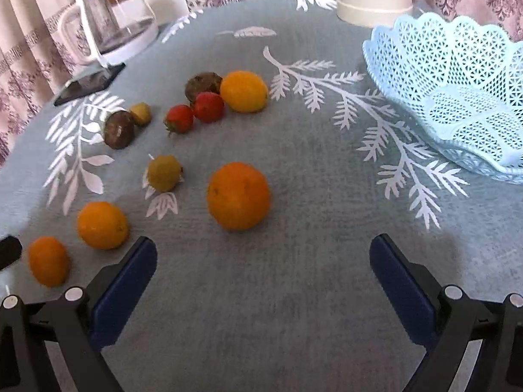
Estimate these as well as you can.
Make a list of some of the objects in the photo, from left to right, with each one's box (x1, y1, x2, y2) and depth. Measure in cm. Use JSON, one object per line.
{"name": "black smartphone", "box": [53, 63, 125, 107], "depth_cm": 38.2}
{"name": "orange fruit", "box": [77, 202, 129, 250], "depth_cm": 15.4}
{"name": "dark brown fruit", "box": [104, 110, 135, 149], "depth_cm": 23.5}
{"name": "red cherry tomato", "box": [164, 104, 193, 134], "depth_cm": 22.9}
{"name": "dark brown fruit", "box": [185, 72, 222, 106], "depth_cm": 25.9}
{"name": "red cherry tomato", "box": [193, 92, 224, 123], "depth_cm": 23.1}
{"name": "orange fruit", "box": [207, 162, 271, 231], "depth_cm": 14.3}
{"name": "orange fruit", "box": [220, 71, 268, 113], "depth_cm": 22.2}

